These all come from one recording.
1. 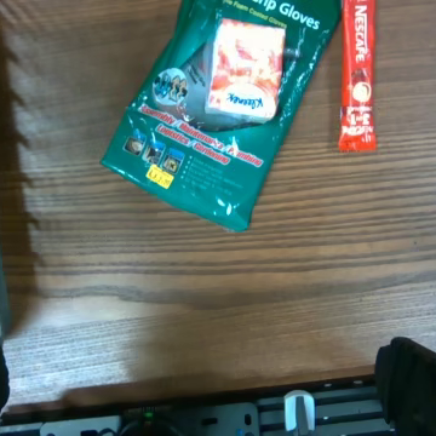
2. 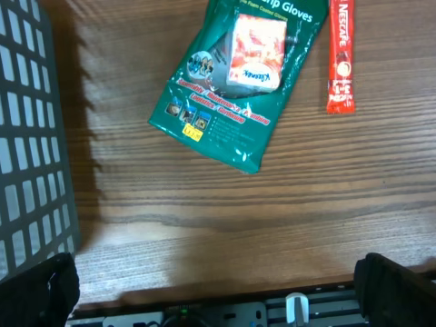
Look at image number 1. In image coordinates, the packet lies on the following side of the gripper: right.
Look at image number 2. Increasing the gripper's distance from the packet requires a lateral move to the left.
